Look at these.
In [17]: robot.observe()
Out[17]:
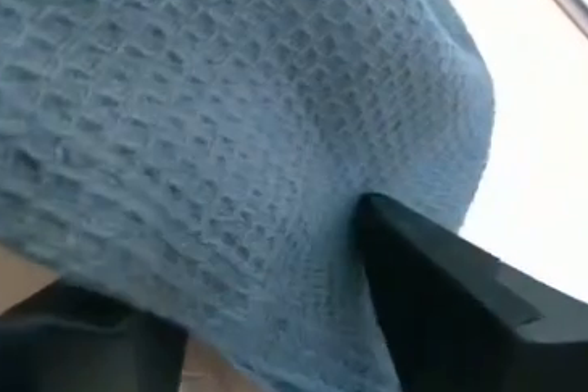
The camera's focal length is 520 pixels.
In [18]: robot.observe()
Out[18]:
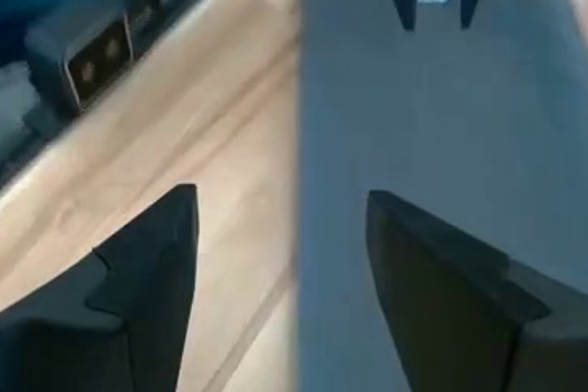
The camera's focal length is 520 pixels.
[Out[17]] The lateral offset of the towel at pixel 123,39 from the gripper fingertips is 1.0 inches left.
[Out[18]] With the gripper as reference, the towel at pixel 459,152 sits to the right.
